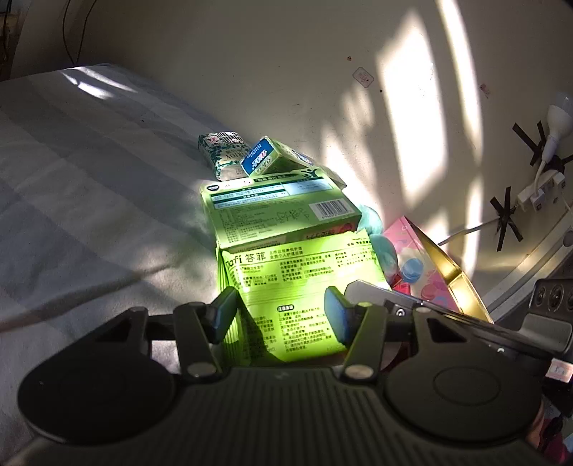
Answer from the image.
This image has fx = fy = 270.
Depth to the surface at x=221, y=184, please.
Around 240 mm.
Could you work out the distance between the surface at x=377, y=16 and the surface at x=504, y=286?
Around 841 mm.
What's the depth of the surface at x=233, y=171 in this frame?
Around 299 mm.
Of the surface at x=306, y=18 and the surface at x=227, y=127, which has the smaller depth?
The surface at x=306, y=18.
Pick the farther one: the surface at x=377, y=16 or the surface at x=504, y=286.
The surface at x=504, y=286.
